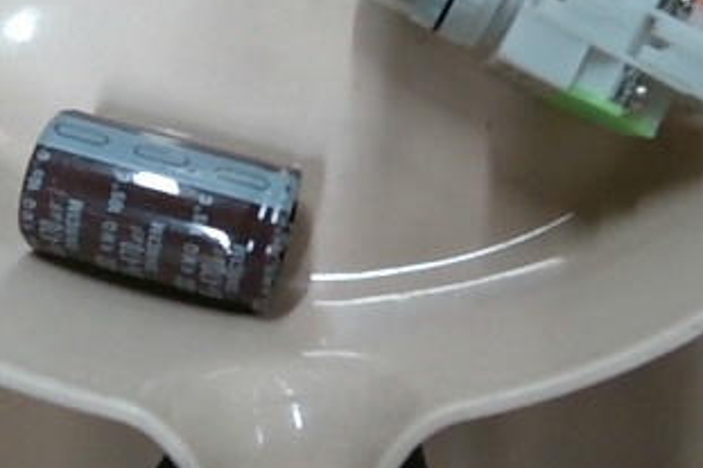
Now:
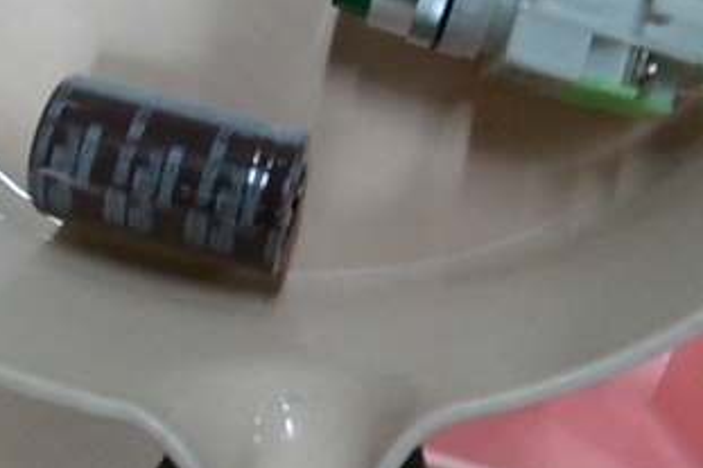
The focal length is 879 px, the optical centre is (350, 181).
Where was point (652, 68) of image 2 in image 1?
moved
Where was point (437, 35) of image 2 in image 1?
moved
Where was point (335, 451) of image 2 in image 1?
moved
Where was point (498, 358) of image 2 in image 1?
moved
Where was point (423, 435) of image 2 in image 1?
moved
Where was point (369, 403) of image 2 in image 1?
moved
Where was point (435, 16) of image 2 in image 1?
moved
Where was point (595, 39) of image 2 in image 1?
moved
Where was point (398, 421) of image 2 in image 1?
moved
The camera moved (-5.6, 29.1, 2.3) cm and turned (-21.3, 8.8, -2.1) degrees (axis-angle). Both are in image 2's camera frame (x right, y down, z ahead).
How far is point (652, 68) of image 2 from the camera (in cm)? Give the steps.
In image 1: it moved, so can't triangulate
Depth by eye ~ 18.1 cm
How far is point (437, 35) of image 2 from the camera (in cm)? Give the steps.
In image 1: it moved, so can't triangulate
Depth by eye ~ 18.5 cm
